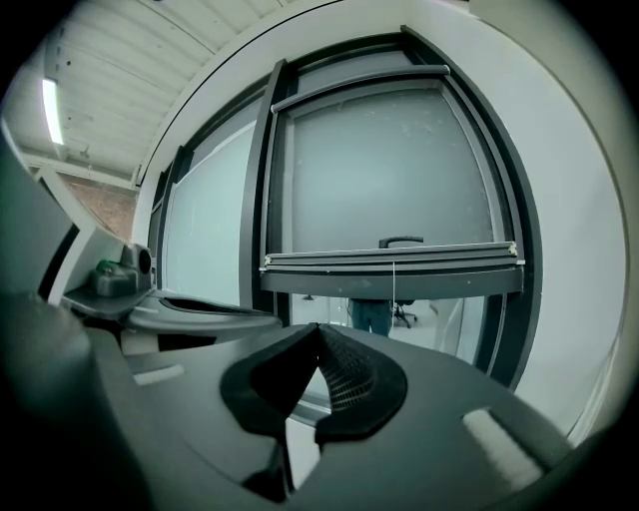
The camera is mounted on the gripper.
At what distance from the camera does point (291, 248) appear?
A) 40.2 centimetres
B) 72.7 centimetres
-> B)
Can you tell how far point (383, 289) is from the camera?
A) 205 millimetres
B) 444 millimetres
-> B)
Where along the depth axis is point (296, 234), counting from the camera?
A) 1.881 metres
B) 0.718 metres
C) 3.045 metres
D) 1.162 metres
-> B)
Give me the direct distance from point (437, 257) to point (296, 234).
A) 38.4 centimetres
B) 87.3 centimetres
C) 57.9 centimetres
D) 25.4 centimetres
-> C)
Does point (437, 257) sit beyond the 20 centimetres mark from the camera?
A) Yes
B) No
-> A)
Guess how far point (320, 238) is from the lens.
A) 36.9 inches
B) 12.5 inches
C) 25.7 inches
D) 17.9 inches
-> C)
